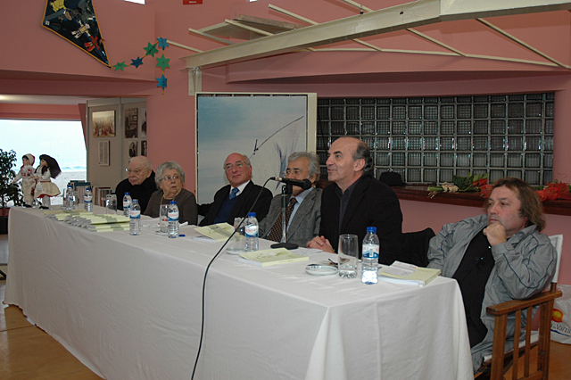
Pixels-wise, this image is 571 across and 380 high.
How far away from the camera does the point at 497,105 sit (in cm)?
634

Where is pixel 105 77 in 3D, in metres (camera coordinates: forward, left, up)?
(6.42, 2.39, 1.50)

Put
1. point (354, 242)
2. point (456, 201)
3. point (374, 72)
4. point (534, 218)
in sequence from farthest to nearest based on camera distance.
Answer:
point (374, 72) > point (456, 201) > point (534, 218) > point (354, 242)

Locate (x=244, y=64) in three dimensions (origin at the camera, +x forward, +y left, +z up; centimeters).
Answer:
(647, 56, 168)

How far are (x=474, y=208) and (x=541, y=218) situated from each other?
2.56 m

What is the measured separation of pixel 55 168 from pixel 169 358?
385cm

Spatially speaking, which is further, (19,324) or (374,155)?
(374,155)

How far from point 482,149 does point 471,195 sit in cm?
224

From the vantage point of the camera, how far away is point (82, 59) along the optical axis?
6.28m

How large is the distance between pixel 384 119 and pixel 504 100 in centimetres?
158

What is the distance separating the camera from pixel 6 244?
23.3ft

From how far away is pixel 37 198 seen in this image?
14.1 feet

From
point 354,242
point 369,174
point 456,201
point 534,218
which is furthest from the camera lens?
point 456,201

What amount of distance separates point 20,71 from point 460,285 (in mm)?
5930

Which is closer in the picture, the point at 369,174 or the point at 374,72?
the point at 369,174

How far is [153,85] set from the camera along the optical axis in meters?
6.86

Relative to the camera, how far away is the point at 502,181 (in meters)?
2.42

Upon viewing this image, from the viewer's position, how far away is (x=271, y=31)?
5258mm

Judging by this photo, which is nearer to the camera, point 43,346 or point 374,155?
point 43,346

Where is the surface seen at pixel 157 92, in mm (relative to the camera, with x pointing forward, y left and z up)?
(6879, 1828, 1395)

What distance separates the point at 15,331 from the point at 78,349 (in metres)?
0.92

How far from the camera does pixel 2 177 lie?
807 centimetres

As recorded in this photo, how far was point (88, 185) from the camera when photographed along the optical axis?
14.7 ft
